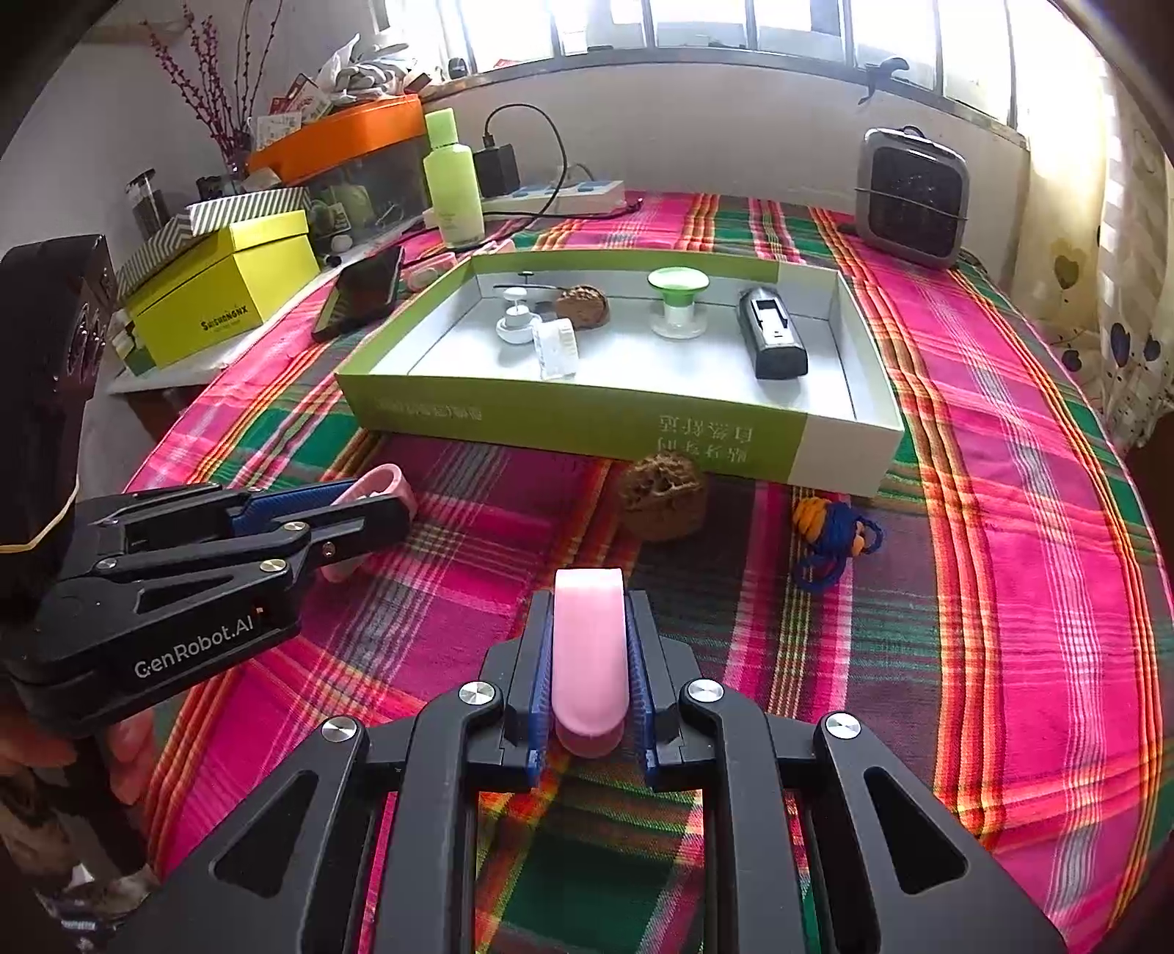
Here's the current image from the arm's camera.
The walnut-like ball seen at (x=662, y=488) less wide than 4 cm? (Y/N) Y
What's the depth of the walnut-like ball seen at (x=662, y=488) in this frame? Answer in a sentence. From the viewpoint of this photo, the walnut-like ball seen at (x=662, y=488) is 13.8 cm away.
How far away from the viewer does the blue-orange keychain toy sit? Answer in a sentence. In camera coordinates, the blue-orange keychain toy has a depth of 12.8 cm.
